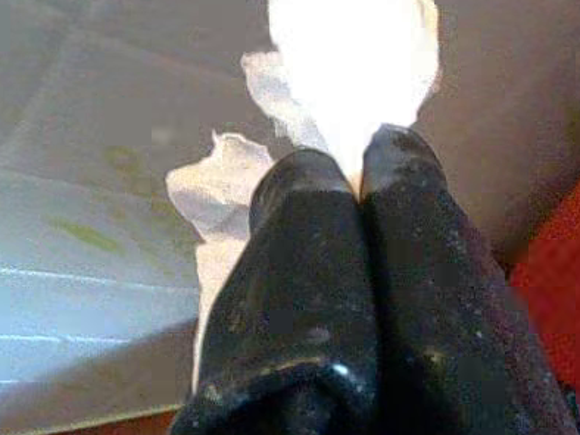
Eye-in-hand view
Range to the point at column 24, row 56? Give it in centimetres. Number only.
21.3
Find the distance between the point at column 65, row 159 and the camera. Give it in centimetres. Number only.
26.7
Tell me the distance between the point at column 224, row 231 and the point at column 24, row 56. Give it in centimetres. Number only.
12.8
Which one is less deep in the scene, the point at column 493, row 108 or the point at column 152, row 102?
point at column 152, row 102
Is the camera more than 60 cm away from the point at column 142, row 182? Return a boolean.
false
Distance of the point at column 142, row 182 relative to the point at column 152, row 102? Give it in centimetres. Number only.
6.0
